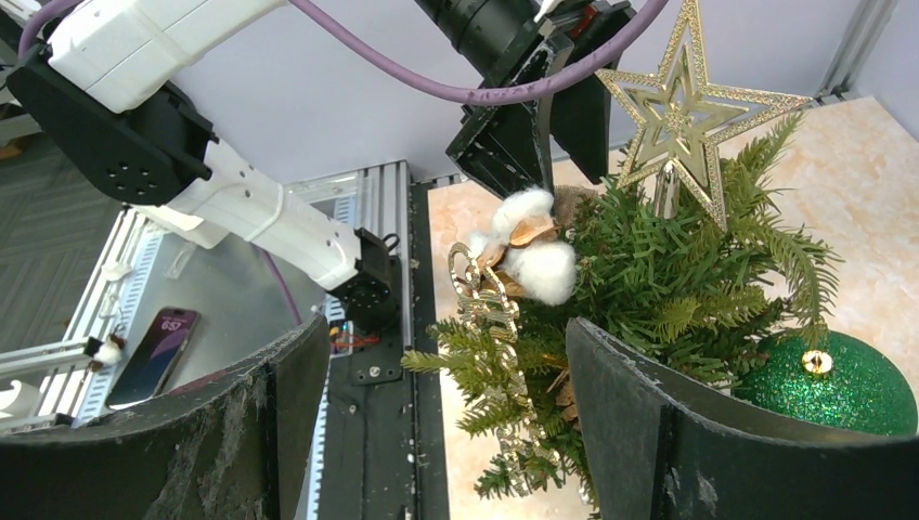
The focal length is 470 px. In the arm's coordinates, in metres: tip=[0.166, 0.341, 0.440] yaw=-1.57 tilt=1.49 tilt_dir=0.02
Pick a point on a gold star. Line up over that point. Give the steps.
Gold star: pixel (686, 103)
Going straight down, the gripper lands at: (487, 423)
Error right in the picture ≈ 0.095 m
Error up in the picture ≈ 0.088 m
Picture right, in the arm's axes = (cos(yaw), sin(yaw)) = (cos(-1.57), sin(-1.57)) = (0.001, -1.000)
Picture up, in the arm's axes = (-sin(yaw), cos(yaw)) = (1.000, 0.001)
Move = error right × picture right + error up × picture up = 0.095 × (0.001, -1.000) + 0.088 × (1.000, 0.001) = (0.088, -0.095) m
Target = tip + move = (0.166, 0.341) + (0.088, -0.095) = (0.254, 0.246) m
Distance to move = √(0.088² + (-0.095)²) = 0.129 m
Lined up before moving (within 0.02 m)? 0.129 ≥ 0.02, so no
